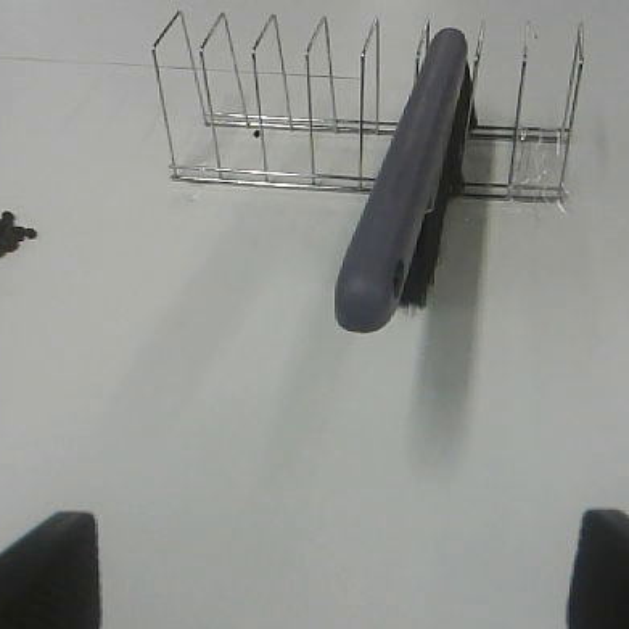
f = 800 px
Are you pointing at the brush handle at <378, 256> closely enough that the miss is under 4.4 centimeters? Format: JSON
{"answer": true}
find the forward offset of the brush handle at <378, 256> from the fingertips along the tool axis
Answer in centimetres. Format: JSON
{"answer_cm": 24.6}
